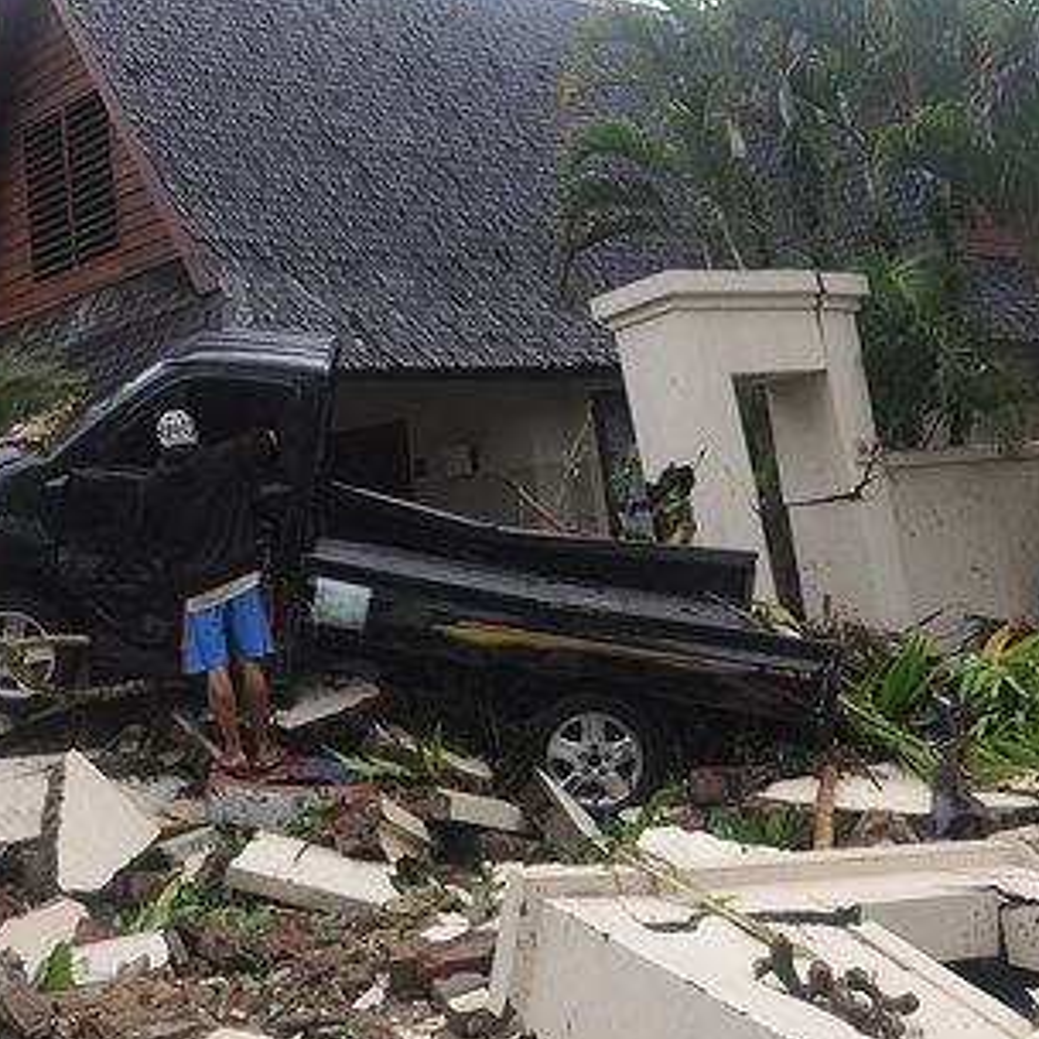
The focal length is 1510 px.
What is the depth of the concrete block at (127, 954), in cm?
549.0
